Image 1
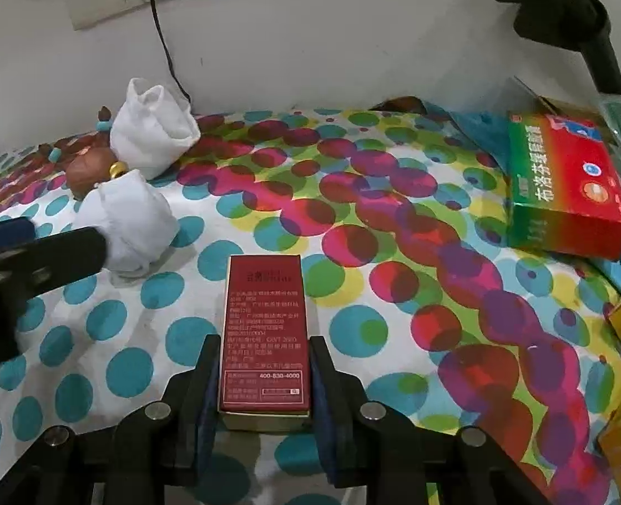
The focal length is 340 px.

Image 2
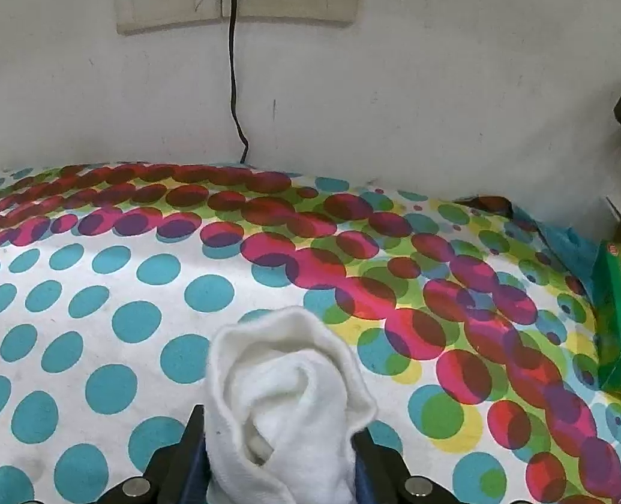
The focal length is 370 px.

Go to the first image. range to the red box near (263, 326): 0.103 metres
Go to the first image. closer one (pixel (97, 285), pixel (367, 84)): pixel (97, 285)
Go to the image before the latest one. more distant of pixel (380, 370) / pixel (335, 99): pixel (335, 99)
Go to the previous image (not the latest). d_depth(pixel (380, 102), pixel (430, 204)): 0.081 metres
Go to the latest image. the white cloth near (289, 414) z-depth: 0.084 metres
